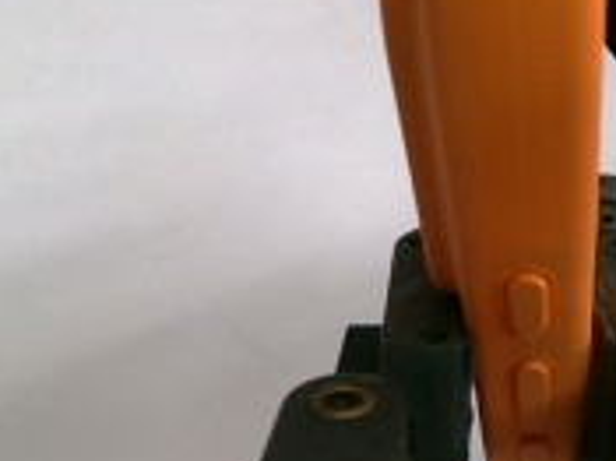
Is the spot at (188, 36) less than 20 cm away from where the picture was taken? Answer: Nope.
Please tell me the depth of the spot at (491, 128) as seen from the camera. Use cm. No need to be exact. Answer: 7 cm.
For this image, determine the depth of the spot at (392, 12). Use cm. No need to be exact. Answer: 7 cm.
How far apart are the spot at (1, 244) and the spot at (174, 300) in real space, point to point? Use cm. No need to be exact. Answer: 5 cm.
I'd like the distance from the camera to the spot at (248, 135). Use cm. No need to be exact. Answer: 29 cm.
